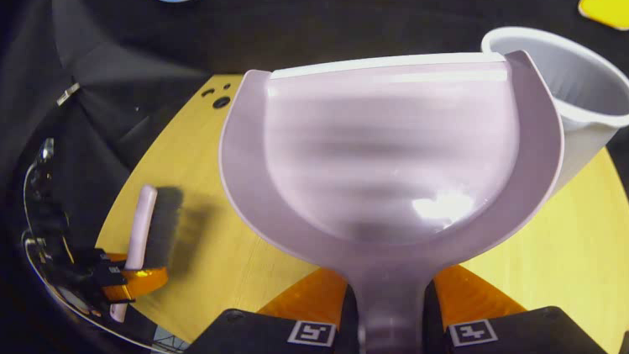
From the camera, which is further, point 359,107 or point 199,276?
point 199,276

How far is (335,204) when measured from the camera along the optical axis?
0.534 feet

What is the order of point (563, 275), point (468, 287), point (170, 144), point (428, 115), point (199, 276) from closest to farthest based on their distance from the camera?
point (468, 287)
point (428, 115)
point (563, 275)
point (199, 276)
point (170, 144)

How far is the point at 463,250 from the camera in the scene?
11.2cm

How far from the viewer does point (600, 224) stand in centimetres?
25.0

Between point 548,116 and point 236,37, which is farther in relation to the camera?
point 236,37

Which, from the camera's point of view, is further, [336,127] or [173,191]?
[173,191]

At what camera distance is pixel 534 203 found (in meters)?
0.093

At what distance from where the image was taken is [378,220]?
152 mm

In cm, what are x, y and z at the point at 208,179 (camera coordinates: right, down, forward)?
(-19.9, 1.2, 47.5)

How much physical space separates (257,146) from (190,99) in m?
0.619

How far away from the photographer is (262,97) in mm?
182

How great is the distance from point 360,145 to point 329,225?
59 mm

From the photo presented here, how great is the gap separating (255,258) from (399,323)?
31.1cm

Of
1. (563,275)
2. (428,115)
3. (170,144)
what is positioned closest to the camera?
(428,115)

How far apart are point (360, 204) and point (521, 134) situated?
0.361 ft

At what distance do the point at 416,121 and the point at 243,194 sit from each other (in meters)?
0.113

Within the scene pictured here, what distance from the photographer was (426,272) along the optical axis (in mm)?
113

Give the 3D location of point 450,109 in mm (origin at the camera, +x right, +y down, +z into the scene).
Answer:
(82, -46, 143)

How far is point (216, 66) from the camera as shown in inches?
24.04

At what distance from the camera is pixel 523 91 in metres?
0.119

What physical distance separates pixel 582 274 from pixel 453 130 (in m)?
0.369

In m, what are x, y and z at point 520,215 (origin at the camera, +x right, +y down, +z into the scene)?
(0.093, 0.025, 0.098)
